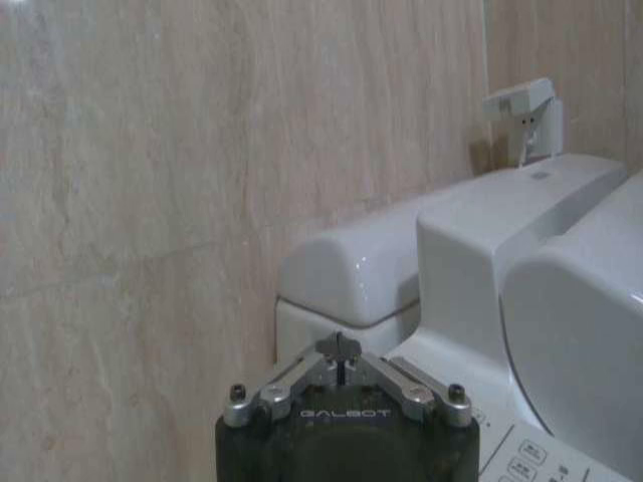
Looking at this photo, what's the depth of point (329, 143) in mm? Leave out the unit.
485
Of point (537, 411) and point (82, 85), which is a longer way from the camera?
point (82, 85)
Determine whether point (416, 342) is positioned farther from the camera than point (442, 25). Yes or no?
No.
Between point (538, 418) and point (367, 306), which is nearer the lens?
point (538, 418)
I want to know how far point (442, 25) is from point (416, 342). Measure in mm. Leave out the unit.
610
